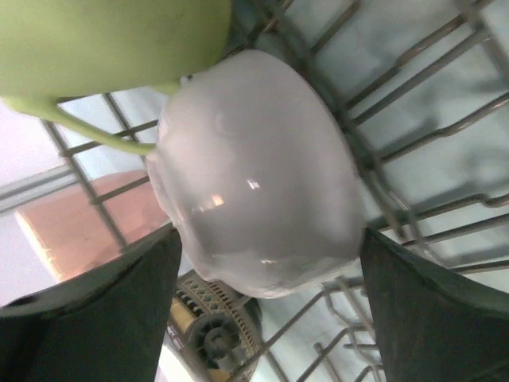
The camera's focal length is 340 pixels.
Which way, up or down in the image, would the yellow-green mug have to slide to end up at the white bowl @ (251,169)? -> down
Pretend the robot grabs the white bowl @ (251,169) and brings it to the dish rack @ (401,219). Does the gripper carry it left or right in the frame? -> right
Relative to the dish rack @ (401,219), how far left/right, up/down and forward/back is the yellow-green mug @ (40,52), using the camera's directions? -> left: 13.8 centimetres, up: 6.1 centimetres and back: 4.1 centimetres
